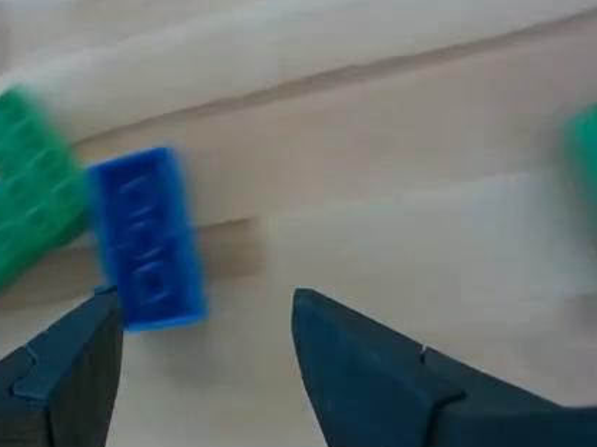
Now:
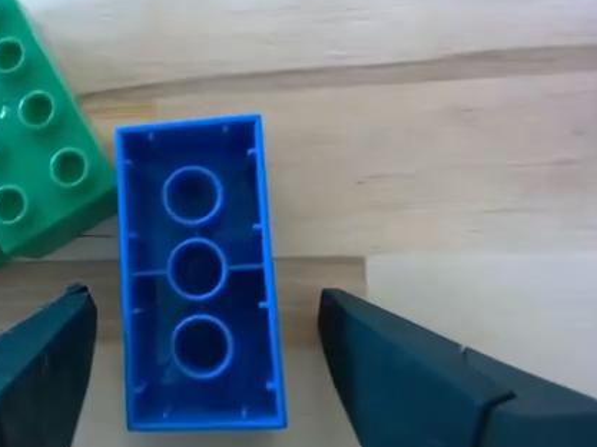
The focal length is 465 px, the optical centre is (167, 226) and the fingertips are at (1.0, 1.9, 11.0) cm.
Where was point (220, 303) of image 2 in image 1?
[161, 258]
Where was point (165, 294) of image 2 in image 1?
[129, 256]
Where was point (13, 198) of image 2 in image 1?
[38, 215]
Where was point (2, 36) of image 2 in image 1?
[19, 121]
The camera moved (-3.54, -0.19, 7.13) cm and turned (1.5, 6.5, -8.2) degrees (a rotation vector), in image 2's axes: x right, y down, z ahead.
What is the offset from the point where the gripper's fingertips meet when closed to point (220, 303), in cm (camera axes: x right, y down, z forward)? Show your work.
Same point in image 1: (161, 258)
Lens distortion: small
Corrected for the turn = (161, 258) rotated by (-1.5, -6.5, 8.2) degrees = (103, 266)
Parallax in x = 103 − 220 = -117 px
Pixels from centre = 103 − 167 = -64 px
Depth = (focal length × move right − pixels from centre × move ahead) / parallax = (465 × (-3.54) − (-64) × 7.13) / (-117) = (-1646.1 − (-456.32)) / (-117) = -1189.78 / (-117) = 10.2 cm
Right of the camera = (x − centre x) × depth / focal length = (220 − 167) × 10.2 / 465 = 1.2 cm
Down from the camera = (y − centre y) × depth / focal length = (303 − 226) × 10.2 / 465 = 1.7 cm
From the fingertips = (right, down, depth) − fingertips = (1.2, 1.7, 10.2) − (1.0, 1.9, 11.0) = (0.2, -0.2, -0.8) cm
Between the fingers? yes
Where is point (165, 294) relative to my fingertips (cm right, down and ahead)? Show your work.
Same point in image 1: (129, 256)
Lens distortion: small
Corrected for the turn = (129, 256) rotated by (-1.5, -6.5, 8.2) degrees = (70, 259)
Parallax in x = 70 − 165 = -95 px
Pixels from centre = 70 − 167 = -97 px
Depth = (focal length × move right − pixels from centre × move ahead) / parallax = (465 × (-3.54) − (-97) × 7.13) / (-95) = (-1646.1 − (-691.61)) / (-95) = -954.49 / (-95) = 10.0 cm
Right of the camera = (x − centre x) × depth / focal length = (165 − 167) × 10.0 / 465 = 0.0 cm
Down from the camera = (y − centre y) × depth / focal length = (294 − 226) × 10.0 / 465 = 1.5 cm
From the fingertips = (right, down, depth) − fingertips = (0.0, 1.5, 10.0) − (1.0, 1.9, 11.0) = (-1.0, -0.4, -1.0) cm
Between the fingers? yes
